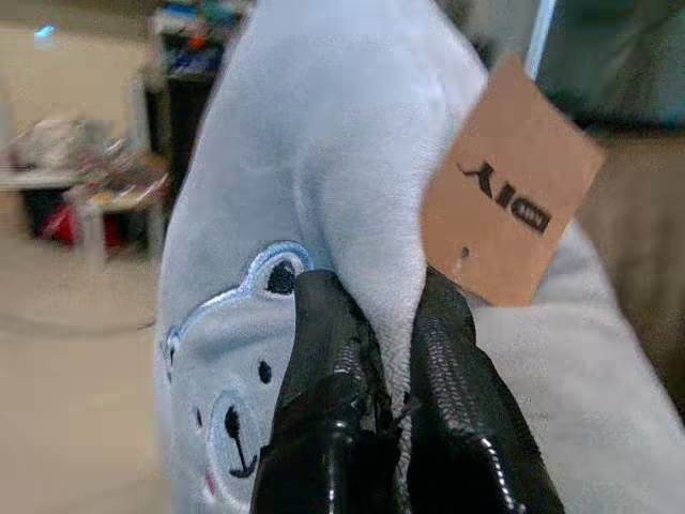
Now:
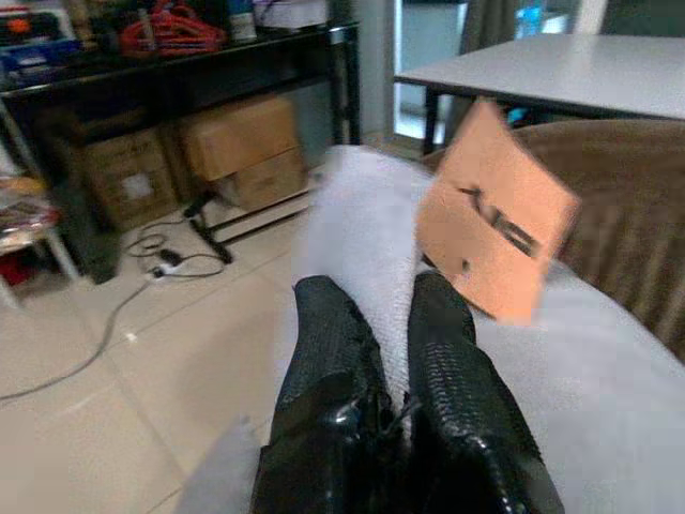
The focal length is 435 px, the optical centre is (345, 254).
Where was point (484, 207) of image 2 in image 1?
moved
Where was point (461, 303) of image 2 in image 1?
on the gripper
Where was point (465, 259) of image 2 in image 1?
moved
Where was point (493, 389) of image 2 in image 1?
on the gripper
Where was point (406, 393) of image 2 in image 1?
on the gripper
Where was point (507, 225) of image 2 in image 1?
moved
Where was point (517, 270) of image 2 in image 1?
moved
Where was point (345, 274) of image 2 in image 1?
moved
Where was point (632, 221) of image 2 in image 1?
out of view
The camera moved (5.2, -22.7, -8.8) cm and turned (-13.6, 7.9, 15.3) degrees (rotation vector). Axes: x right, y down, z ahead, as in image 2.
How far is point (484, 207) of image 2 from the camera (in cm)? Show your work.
In image 1: it moved, so can't triangulate
Depth: about 13.1 cm
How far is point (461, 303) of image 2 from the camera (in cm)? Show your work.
In image 1: it moves with the camera, so can't triangulate
Depth: about 7.3 cm
